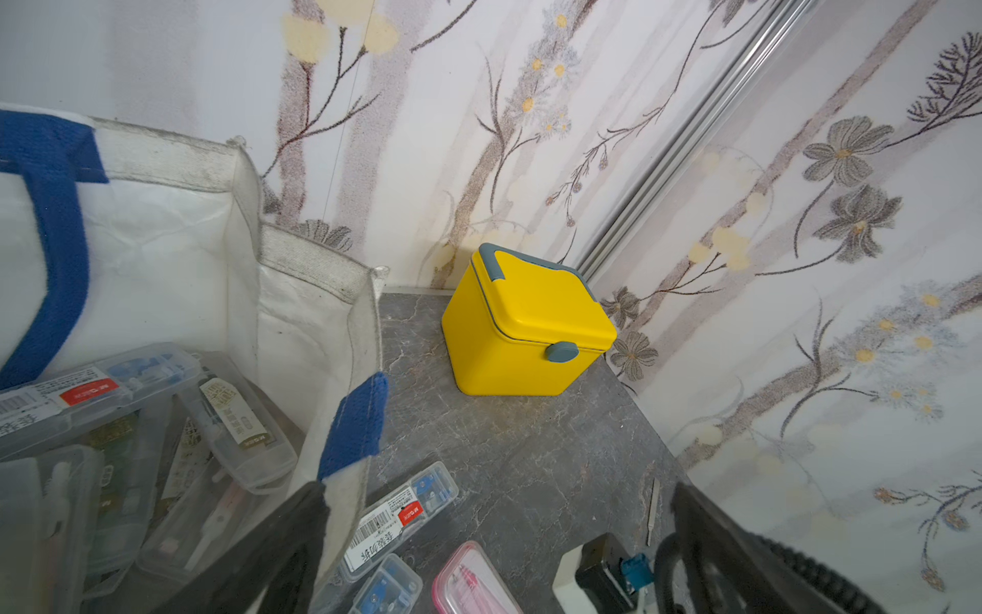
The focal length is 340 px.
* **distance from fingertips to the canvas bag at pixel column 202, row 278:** 10.8 in
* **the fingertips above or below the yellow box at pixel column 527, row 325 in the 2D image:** below
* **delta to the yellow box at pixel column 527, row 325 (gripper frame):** right: 1.3 in, down: 4.5 in and forward: 11.3 in
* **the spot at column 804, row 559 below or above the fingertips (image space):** below
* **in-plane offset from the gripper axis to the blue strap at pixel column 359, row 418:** left: 2.5 in and down: 1.0 in
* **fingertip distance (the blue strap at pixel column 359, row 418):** 3.4 in
